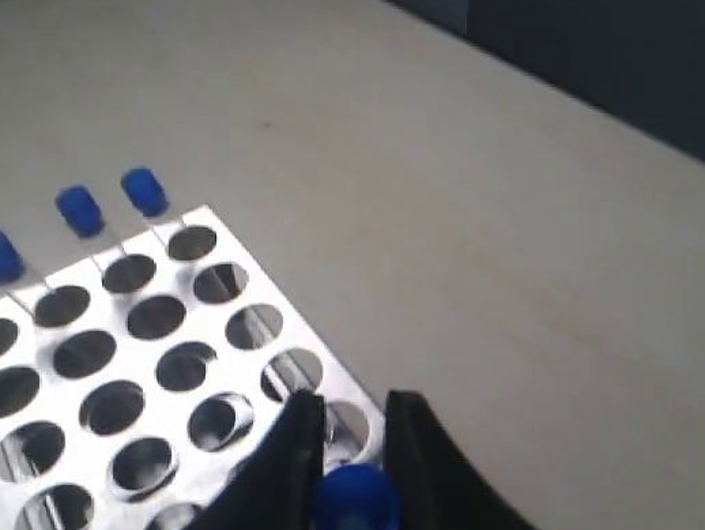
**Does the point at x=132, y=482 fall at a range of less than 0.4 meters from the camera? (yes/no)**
Yes.

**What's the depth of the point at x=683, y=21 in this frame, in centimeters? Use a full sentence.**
The point at x=683, y=21 has a depth from the camera of 71.0 centimeters.

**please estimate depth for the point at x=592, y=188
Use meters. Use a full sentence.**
The distance between the lens and the point at x=592, y=188 is 0.415 meters.

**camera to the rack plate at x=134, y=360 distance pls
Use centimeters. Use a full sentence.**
Looking through the camera, the rack plate at x=134, y=360 is about 23.2 centimeters away.

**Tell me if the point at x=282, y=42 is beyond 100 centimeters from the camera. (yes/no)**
No.

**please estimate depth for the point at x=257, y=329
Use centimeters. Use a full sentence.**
Relative to the camera, the point at x=257, y=329 sits at a depth of 24.2 centimeters.

